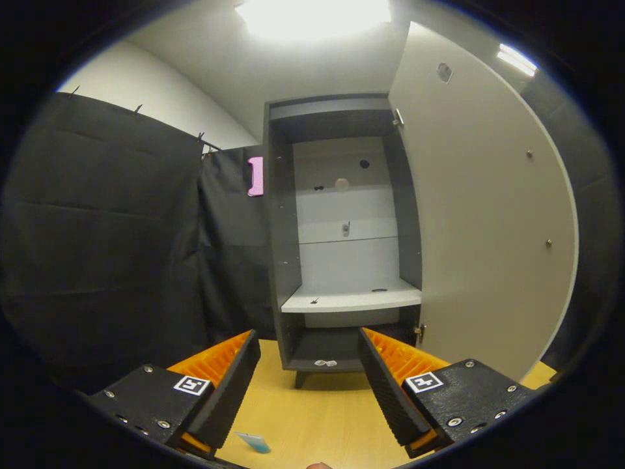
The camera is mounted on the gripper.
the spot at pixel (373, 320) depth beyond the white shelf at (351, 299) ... 17.7 centimeters
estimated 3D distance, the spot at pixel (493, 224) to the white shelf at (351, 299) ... 37.9 centimeters
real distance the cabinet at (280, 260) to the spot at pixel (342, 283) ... 28.6 centimeters
